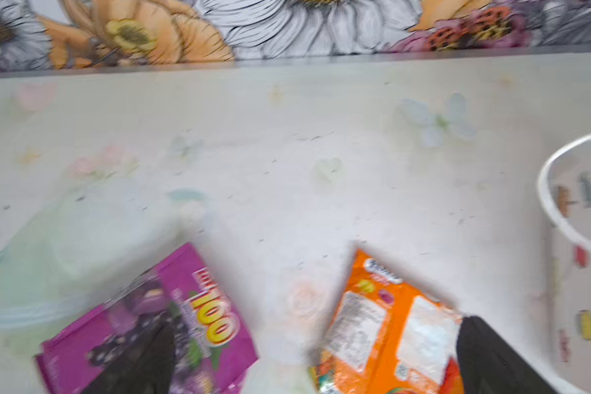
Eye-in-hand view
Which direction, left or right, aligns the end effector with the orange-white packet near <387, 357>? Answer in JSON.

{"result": "right"}

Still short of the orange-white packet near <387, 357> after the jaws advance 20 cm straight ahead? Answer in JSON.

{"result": false}

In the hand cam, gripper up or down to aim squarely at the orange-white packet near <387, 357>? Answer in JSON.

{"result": "down"}

